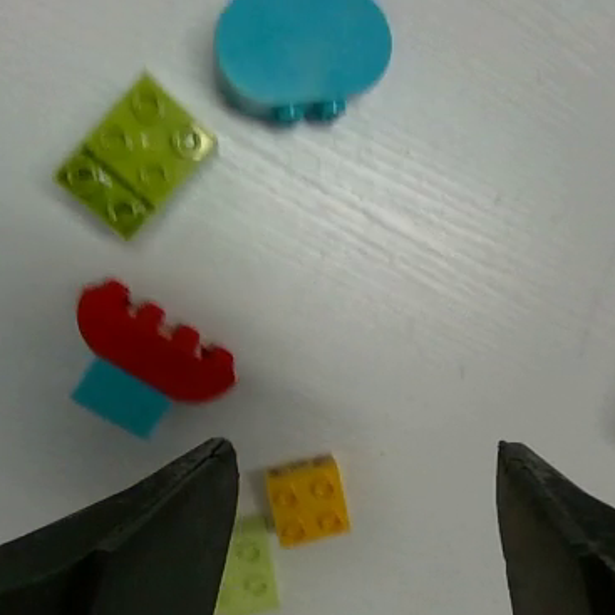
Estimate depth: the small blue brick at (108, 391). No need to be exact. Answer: 244 millimetres from the camera.
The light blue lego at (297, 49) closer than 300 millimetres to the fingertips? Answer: Yes.
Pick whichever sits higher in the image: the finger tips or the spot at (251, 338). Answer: In the image, the spot at (251, 338) appears higher than the finger tips.
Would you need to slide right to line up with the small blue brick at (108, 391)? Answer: No.
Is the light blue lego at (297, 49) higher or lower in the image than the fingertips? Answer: The light blue lego at (297, 49) is higher in the image.
